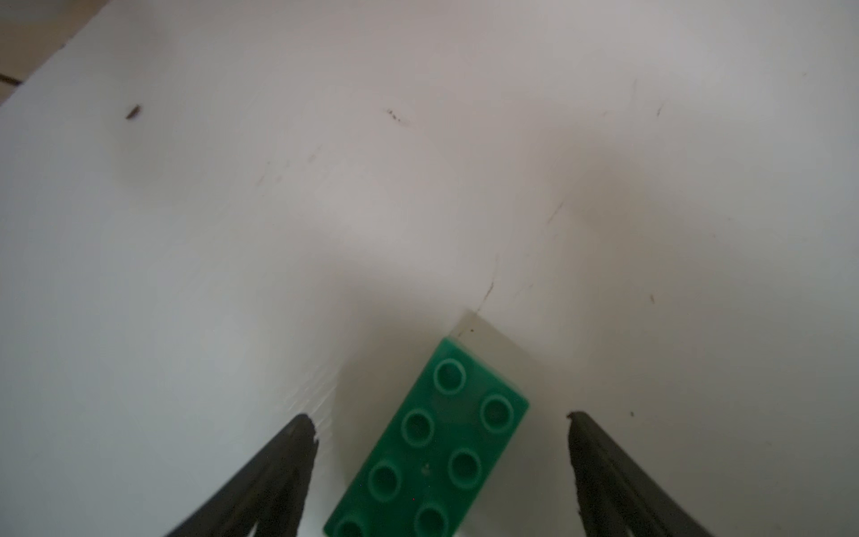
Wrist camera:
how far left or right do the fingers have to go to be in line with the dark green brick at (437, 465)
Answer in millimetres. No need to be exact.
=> right by 1 mm
